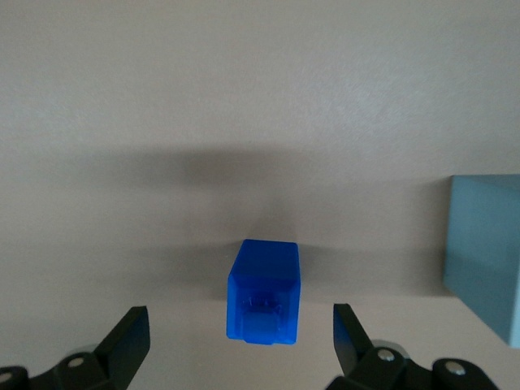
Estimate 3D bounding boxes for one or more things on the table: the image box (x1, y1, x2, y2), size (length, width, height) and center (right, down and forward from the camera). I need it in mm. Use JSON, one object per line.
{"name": "blue block", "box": [227, 240, 301, 344], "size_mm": [43, 42, 82], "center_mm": [4, 62, 223]}

